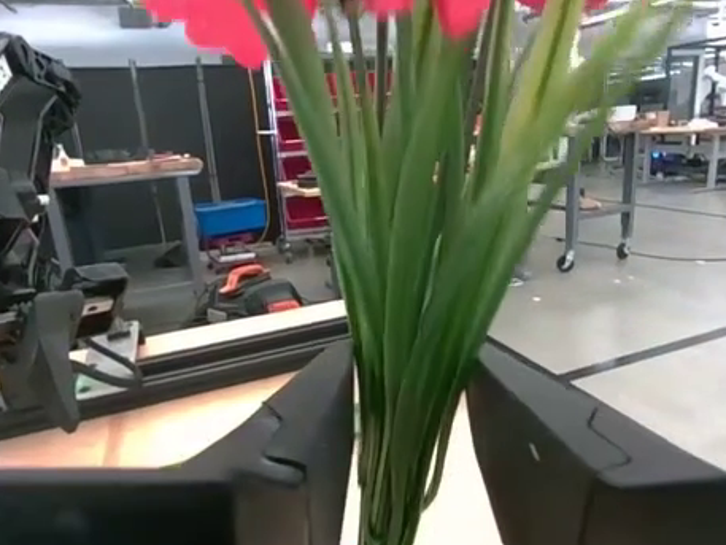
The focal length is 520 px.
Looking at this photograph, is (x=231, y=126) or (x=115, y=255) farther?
(x=231, y=126)

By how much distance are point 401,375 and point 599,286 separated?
3334mm

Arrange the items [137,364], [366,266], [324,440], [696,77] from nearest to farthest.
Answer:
[324,440]
[366,266]
[137,364]
[696,77]

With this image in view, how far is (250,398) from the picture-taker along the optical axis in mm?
468

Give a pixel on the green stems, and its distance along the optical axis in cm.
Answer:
(409,302), 9.1 cm

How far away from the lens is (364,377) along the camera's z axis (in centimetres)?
9.9

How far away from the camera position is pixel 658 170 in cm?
574.8

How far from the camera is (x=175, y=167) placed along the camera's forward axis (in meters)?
2.379

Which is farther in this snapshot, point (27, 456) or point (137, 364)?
point (137, 364)

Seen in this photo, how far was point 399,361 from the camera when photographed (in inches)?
3.71

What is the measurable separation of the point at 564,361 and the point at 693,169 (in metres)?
4.607

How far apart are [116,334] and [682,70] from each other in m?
5.826

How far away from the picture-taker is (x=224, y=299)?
64.88 inches

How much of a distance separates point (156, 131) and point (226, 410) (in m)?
4.020

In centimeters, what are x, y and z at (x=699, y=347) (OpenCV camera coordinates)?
(151.6, 33.7, 228.7)

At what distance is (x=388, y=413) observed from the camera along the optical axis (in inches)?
3.86

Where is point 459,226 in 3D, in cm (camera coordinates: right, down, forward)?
(1.7, -0.8, 8.9)

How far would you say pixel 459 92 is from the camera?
0.267 ft
